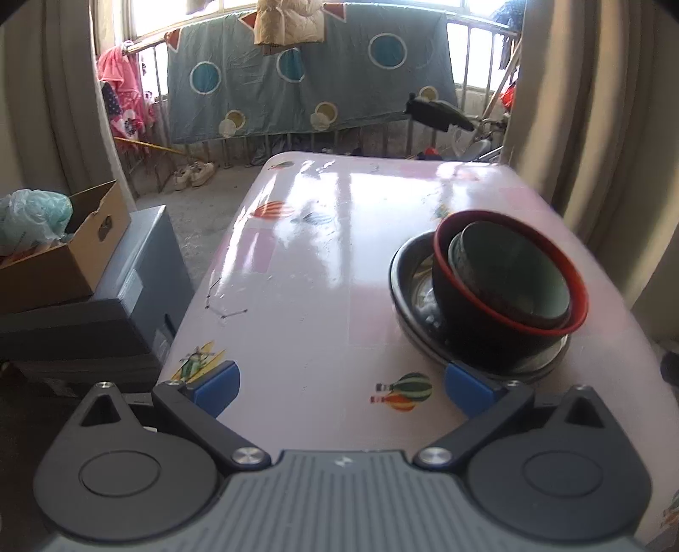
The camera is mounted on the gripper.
Question: distance from camera to the steel dish @ (401, 276)? Use a full sentence.
Answer: The steel dish @ (401, 276) lies at roughly 30.1 cm from the camera.

Question: Which is closer to the camera if you compare the surface at (419, 148) and the surface at (348, 384)? Use a full sentence.
Answer: Between the surface at (419, 148) and the surface at (348, 384), the one that comes first in depth is the surface at (348, 384).

Question: Okay, the blue blanket @ (297, 85) versus the pink table @ (323, 276): which one's closer to the camera? Use a full sentence.
Answer: Depth-wise, of the blue blanket @ (297, 85) and the pink table @ (323, 276), the nearer is the pink table.

Question: Which is nearest the camera out of the surface at (182, 360) and the surface at (101, 297)? Use a full sentence.
Answer: When the surface at (182, 360) and the surface at (101, 297) are compared by distance to the camera, the closer is the surface at (182, 360).

Question: So how far away from us is the teal bowl @ (518, 276) in this picture? Use a full sentence.
Answer: From the look of it, the teal bowl @ (518, 276) is 27.1 cm from the camera.

